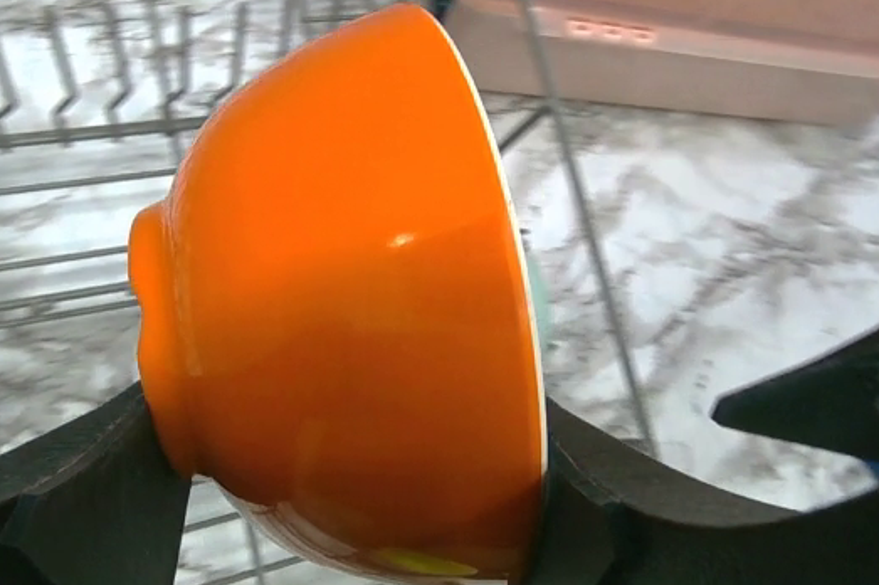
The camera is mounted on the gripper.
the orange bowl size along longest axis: 91 millimeters
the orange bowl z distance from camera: 96 millimeters
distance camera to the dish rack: 391 millimeters
